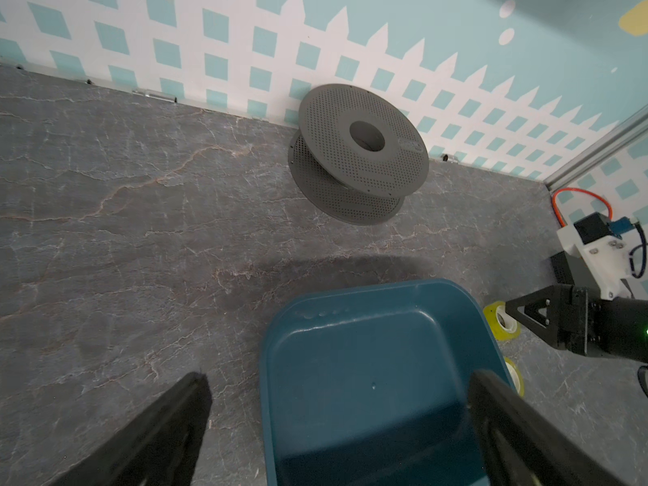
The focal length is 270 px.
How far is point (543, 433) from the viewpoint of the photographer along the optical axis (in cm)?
6.5

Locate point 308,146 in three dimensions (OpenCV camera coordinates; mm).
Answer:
(-18, -110, 328)

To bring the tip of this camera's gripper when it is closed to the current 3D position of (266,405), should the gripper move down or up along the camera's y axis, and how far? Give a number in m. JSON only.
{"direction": "down", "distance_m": 0.061}

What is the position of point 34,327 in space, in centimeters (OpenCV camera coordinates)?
(-23.5, 6.4, 23.2)

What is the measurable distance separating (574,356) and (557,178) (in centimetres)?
43.1

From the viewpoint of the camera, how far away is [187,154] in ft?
1.14

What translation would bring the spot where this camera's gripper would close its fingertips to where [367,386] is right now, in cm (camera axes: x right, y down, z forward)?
(4.2, 9.3, 19.1)

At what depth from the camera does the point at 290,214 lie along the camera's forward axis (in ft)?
1.18

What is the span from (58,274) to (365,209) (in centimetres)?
34.1

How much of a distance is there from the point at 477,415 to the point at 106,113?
1.480 ft

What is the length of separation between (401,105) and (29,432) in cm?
55.1

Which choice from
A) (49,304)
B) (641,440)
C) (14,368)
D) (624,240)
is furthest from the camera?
(641,440)

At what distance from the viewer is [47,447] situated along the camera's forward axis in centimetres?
20.6

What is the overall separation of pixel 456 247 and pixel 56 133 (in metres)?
0.54

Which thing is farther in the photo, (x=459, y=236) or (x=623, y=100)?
(x=623, y=100)

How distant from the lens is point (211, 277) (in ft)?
0.96

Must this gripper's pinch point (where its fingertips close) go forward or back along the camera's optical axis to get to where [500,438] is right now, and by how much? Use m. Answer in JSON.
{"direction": "back", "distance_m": 0.018}

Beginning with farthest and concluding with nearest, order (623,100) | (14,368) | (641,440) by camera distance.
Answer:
(623,100) > (641,440) > (14,368)

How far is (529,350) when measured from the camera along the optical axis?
38.2cm

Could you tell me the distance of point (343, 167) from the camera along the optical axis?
0.33 m

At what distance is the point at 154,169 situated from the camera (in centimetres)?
32.6

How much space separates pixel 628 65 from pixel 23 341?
0.84m

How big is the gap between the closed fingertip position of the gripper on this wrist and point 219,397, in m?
0.20

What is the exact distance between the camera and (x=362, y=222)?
387 mm

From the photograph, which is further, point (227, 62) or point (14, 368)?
point (227, 62)

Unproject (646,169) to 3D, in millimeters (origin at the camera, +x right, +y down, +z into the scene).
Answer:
(644, -138, 512)

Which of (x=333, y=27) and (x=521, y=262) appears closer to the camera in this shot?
(x=333, y=27)
